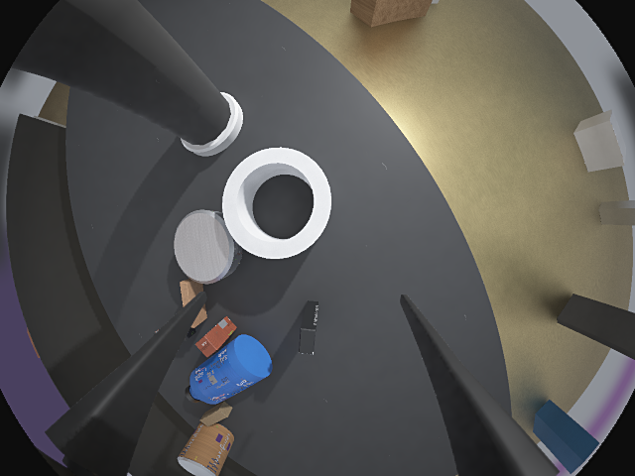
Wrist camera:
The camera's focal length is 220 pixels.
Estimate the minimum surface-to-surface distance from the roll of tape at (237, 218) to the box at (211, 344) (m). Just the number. 0.107
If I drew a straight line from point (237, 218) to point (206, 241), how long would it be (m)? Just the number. 0.051
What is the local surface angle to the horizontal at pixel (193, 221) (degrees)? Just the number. 1
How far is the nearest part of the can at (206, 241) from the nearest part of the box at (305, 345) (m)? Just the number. 0.093
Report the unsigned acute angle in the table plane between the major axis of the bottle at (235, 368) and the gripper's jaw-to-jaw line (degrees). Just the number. 41
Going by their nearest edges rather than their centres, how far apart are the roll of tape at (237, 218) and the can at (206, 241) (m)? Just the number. 0.006
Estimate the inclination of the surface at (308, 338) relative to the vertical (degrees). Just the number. 90
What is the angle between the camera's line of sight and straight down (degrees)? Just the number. 4
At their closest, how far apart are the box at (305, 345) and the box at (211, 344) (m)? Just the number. 0.094
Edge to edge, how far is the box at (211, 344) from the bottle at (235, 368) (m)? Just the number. 0.006
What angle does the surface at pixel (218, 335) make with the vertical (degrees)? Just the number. 0
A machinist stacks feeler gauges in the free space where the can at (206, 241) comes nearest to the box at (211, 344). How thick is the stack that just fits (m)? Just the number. 0.052
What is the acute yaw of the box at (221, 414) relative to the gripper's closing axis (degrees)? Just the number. 44
